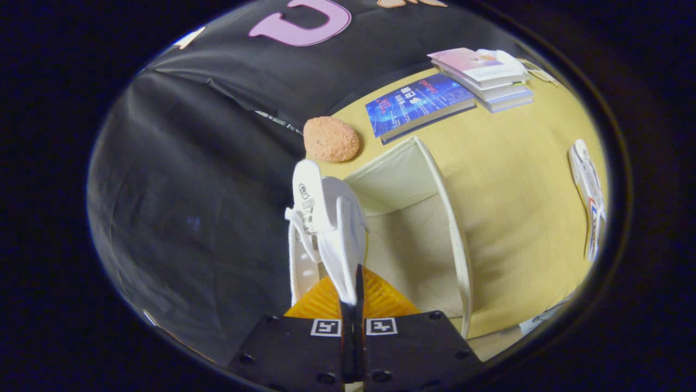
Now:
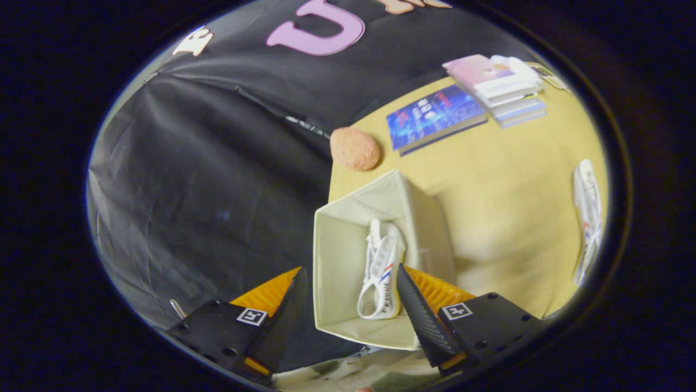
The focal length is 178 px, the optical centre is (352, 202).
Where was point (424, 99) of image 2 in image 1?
[407, 87]
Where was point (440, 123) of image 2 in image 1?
[427, 107]
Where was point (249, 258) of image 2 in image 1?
[216, 268]
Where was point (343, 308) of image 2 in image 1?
hidden
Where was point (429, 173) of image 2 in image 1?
hidden
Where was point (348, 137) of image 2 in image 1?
[324, 125]
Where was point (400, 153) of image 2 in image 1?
[382, 141]
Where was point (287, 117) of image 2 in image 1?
[257, 111]
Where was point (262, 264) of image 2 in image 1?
[231, 275]
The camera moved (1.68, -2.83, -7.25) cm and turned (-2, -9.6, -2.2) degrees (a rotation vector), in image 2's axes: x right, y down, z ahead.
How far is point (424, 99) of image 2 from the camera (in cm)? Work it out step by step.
In image 1: (407, 87)
Lens distortion: too large to triangulate
Depth by eye ≈ 40.6 cm
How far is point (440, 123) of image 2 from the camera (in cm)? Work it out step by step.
In image 1: (427, 107)
Lens distortion: too large to triangulate
Depth by eye ≈ 35.1 cm
